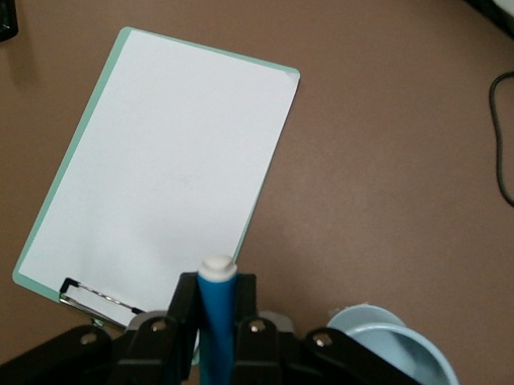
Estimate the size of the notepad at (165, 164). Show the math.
Physical size ≈ 30.1 cm
Edge pixels: (103, 316), (214, 48)
Size in the image = sqrt((214 - 103)^2 + (316 - 48)^2) = 290 px
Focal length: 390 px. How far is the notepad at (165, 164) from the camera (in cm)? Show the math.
Depth = focal length * physical size / size in the image = 390 * 30.1 / 290 = 40.5 cm
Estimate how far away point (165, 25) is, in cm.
45.6
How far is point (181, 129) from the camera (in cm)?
42.0
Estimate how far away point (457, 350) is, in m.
0.33
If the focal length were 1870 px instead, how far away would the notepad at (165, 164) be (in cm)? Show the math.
Depth = focal length * physical size / size in the image = 1870 * 30.1 / 290 = 194.1 cm
